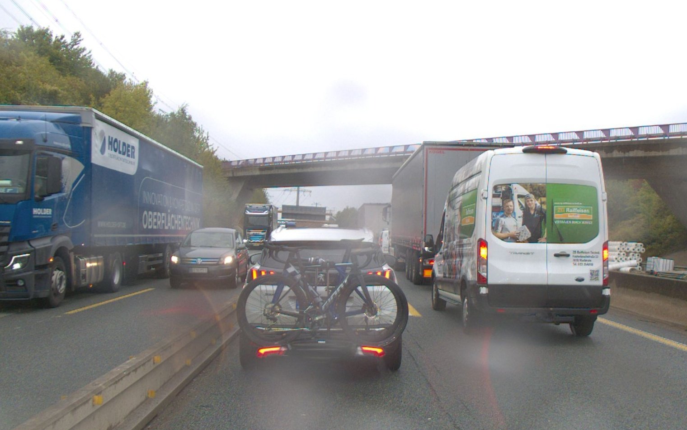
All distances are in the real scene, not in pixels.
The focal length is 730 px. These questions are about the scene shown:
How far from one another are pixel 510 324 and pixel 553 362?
4.24 feet

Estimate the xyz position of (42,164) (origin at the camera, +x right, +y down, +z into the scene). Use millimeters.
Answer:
(-6693, -1054, 16506)

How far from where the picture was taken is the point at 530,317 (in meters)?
10.3

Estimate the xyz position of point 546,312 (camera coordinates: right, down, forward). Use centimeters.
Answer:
(287, 132, 1021)

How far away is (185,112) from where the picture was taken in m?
61.8

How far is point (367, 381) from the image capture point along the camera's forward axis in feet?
22.3

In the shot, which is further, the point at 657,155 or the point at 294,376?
the point at 657,155

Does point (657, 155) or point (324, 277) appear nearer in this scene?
point (324, 277)

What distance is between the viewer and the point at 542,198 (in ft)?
34.2

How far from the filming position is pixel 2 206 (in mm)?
14477

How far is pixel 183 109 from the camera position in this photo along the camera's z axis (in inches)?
2424

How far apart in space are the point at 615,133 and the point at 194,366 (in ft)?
175

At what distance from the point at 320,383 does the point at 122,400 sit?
212 centimetres

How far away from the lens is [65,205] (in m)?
14.9

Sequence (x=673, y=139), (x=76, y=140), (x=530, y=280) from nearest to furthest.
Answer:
(x=530, y=280), (x=76, y=140), (x=673, y=139)

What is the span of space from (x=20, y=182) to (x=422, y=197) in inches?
400

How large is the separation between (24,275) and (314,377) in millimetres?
9645

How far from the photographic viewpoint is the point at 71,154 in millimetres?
15375

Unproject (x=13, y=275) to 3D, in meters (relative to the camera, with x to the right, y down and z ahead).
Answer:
(-6.50, 1.15, 14.62)

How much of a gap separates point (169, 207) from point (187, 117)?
40.5 m

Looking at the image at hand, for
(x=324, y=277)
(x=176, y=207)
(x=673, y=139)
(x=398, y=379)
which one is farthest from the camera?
(x=673, y=139)

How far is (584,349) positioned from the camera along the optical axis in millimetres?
9964

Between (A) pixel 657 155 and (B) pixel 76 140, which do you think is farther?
(A) pixel 657 155
